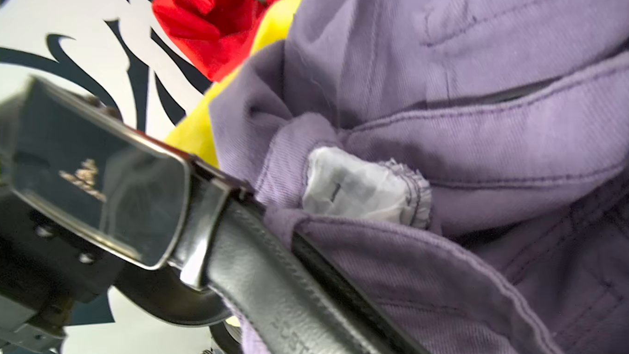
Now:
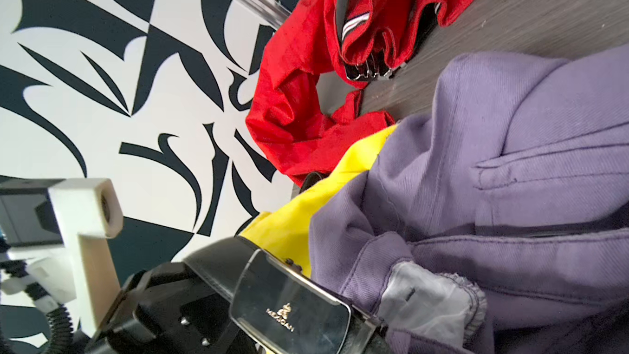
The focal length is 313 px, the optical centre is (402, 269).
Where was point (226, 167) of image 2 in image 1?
[147, 80]
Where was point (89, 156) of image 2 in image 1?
out of view
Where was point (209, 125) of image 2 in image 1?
[113, 22]
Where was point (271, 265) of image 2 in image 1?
moved
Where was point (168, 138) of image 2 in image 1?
[60, 40]
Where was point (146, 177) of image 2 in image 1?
hidden
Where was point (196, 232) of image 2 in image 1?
hidden
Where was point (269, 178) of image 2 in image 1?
[204, 94]
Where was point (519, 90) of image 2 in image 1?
out of view
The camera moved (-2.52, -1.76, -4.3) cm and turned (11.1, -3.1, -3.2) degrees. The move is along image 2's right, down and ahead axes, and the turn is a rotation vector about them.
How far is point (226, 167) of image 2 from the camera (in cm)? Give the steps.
Match in image 1: (147, 80)
Lens distortion: small, but non-square pixels can throw off triangulation
Depth ≈ 66.3 cm
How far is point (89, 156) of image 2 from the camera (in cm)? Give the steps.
Match in image 1: out of view, so can't triangulate
Depth ≈ 54.0 cm
